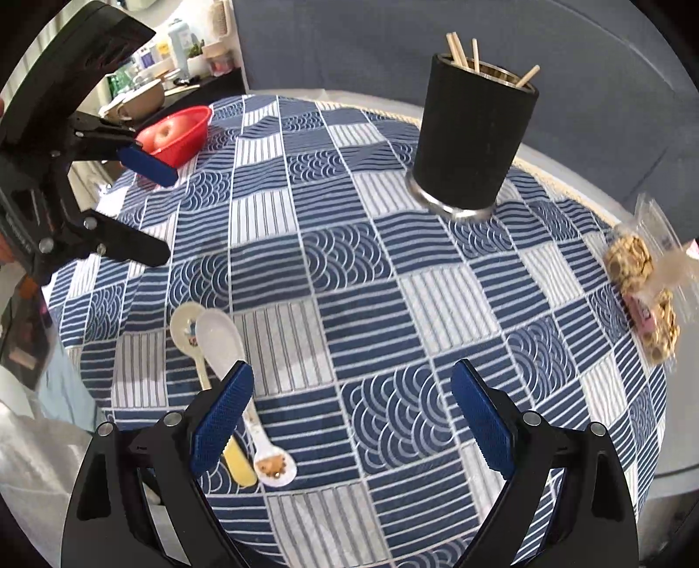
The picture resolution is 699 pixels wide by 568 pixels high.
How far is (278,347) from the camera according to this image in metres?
0.204

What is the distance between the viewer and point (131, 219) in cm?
28.2

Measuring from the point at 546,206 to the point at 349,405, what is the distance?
36.5cm

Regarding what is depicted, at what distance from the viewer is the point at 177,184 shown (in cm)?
31.4

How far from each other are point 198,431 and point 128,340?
22.1 cm

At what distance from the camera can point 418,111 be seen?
1.394ft

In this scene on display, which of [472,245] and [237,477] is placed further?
[472,245]

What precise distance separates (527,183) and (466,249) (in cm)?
20.2

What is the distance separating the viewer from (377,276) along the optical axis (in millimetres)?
236

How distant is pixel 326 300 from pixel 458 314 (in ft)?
0.371

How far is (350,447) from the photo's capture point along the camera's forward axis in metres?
0.167

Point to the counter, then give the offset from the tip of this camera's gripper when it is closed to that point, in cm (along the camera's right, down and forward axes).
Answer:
(362, 306), offset (1.0, -2.3, 9.2)

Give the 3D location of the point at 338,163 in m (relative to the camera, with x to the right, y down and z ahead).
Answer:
(-0.013, -0.165, 0.322)

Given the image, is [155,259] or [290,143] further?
[290,143]

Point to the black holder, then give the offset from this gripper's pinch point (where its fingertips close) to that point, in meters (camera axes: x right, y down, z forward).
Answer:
(473, 140), offset (0.110, -0.170, 0.063)

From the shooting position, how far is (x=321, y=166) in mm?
318

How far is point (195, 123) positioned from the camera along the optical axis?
0.318 m

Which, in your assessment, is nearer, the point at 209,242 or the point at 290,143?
the point at 209,242

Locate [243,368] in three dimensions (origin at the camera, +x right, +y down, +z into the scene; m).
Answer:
(-0.043, 0.033, 0.102)
